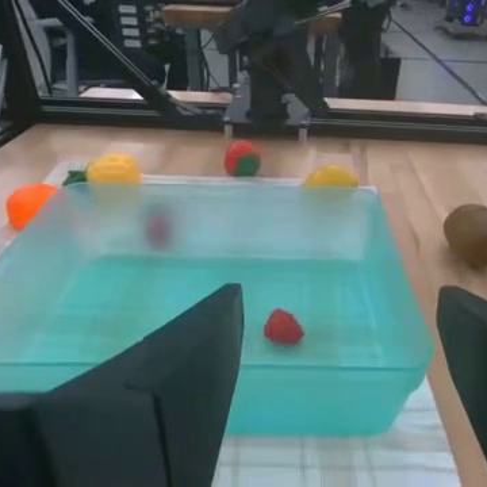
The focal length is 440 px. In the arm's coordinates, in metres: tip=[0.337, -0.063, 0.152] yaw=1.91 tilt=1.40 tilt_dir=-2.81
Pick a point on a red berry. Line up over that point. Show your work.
Red berry: pixel (284, 332)
Where the gripper would land: below the image
Gap right in the image ≈ -0.007 m
Gap up in the image ≈ 0.142 m
Image right, in the arm's axes = (cos(yaw), sin(yaw)) = (cos(1.91), sin(1.91)) = (-0.333, 0.943)
Image up, in the arm's axes = (-sin(yaw), cos(yaw)) = (-0.943, -0.333)
Move = gap right × image right + gap up × image up = -0.007 × (-0.333, 0.943) + 0.142 × (-0.943, -0.333) = (-0.132, -0.054) m
Target = tip + move = (0.337, -0.063) + (-0.132, -0.054) = (0.205, -0.117) m
Length of the move = √((-0.132)² + (-0.054)²) = 0.143 m
Lined up already (within 0.02 m)? 0.143 ≥ 0.02, so no
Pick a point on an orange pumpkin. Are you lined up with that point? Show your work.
Orange pumpkin: pixel (29, 198)
Where the gripper would land: below the image
Gap right in the image ≈ -0.242 m
Gap up in the image ≈ 0.274 m
Image right, in the arm's axes = (cos(yaw), sin(yaw)) = (cos(1.91), sin(1.91)) = (-0.333, 0.943)
Image up, in the arm's axes = (-sin(yaw), cos(yaw)) = (-0.943, -0.333)
Move = gap right × image right + gap up × image up = -0.242 × (-0.333, 0.943) + 0.274 × (-0.943, -0.333) = (-0.178, -0.319) m
Target = tip + move = (0.337, -0.063) + (-0.178, -0.319) = (0.159, -0.382) m
Length of the move = √((-0.178)² + (-0.319)²) = 0.365 m
Lined up (within 0.02 m)? 0.365 ≥ 0.02, so no
